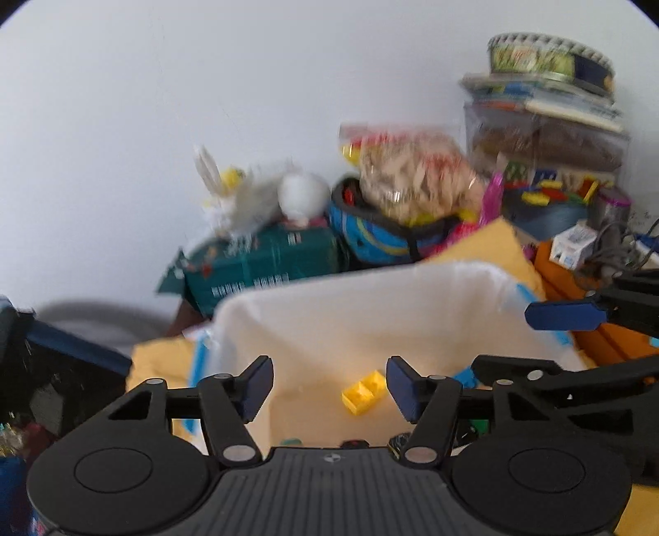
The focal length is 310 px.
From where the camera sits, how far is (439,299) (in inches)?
11.23

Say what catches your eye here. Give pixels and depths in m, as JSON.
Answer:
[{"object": "white bin", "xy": [370, 288], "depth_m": 0.268}]

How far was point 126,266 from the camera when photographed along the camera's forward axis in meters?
0.613

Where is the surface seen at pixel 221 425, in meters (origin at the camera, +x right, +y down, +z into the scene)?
(-0.028, 0.034, 0.071)

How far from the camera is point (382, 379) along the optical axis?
1.025ft

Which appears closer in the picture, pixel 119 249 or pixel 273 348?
pixel 273 348

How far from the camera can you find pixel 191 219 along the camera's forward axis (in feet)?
1.936

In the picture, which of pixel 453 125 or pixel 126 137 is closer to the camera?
pixel 126 137

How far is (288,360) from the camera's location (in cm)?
30.3

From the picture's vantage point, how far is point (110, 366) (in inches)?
20.66

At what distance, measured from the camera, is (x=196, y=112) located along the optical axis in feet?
1.539

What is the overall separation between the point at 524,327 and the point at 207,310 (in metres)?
0.456

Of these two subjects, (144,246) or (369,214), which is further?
(144,246)

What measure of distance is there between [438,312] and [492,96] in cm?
43.2

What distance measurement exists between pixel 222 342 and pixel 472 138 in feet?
2.026

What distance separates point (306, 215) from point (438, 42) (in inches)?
18.36

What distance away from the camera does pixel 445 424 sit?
2.76 inches

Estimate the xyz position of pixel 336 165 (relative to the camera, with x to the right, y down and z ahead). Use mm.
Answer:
(14, -255, 582)
